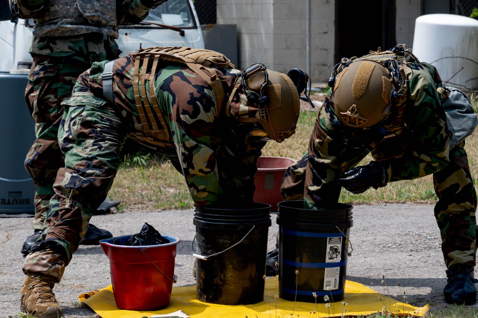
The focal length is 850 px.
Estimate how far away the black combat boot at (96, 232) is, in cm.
572.7
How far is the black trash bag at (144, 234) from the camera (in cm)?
424.2
